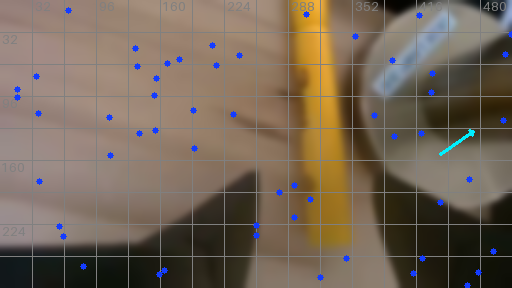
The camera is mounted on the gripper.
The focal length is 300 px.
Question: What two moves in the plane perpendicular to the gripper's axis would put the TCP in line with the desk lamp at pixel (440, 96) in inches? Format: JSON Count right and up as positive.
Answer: {"right_in": 2.1, "up_in": 1.0}

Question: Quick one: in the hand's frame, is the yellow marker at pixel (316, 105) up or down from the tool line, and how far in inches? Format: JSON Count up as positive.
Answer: {"up_in": 0.9}

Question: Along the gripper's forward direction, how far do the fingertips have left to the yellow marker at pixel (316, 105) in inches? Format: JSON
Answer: {"result_in": 1.2}

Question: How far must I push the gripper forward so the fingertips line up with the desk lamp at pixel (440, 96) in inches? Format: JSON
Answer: {"result_in": 1.2}

